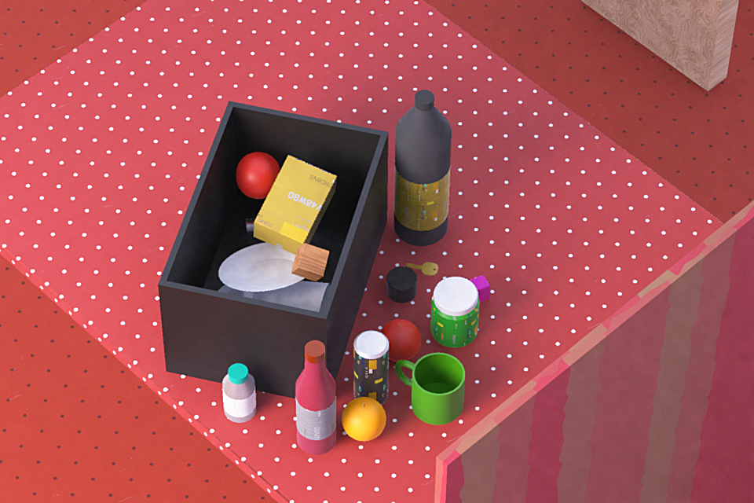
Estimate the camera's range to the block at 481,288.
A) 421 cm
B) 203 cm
A) 421 cm
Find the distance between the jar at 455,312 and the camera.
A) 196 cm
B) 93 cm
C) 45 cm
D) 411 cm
D) 411 cm
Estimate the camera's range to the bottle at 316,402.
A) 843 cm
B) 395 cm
B) 395 cm
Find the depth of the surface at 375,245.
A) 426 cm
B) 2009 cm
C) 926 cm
A) 426 cm
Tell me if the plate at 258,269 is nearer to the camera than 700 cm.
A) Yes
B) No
A) Yes
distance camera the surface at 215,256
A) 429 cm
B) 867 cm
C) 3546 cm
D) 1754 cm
A) 429 cm
